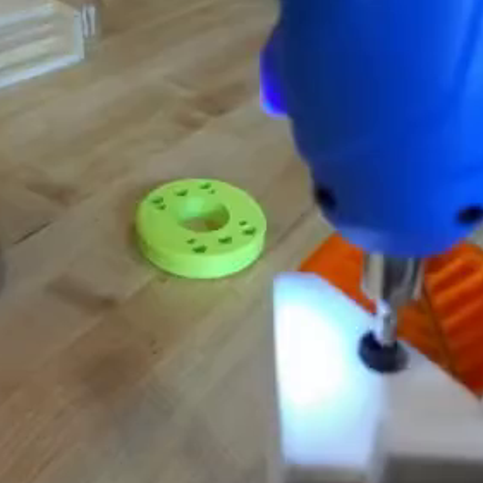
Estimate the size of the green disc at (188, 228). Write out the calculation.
True size ≈ 8.5 cm
Endpoints: (136, 228), (265, 228)
Apparent size = 265 - 136 = 129 px
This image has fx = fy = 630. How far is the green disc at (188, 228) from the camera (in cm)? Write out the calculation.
Distance = focal length · true size / apparent size = 630 · 8.5 / 129 = 41.5 cm
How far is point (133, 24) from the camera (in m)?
0.723
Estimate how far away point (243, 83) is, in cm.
63.0
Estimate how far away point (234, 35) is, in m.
0.725
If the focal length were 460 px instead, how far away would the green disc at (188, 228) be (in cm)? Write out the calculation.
Distance = focal length · true size / apparent size = 460 · 8.5 / 129 = 30.3 cm
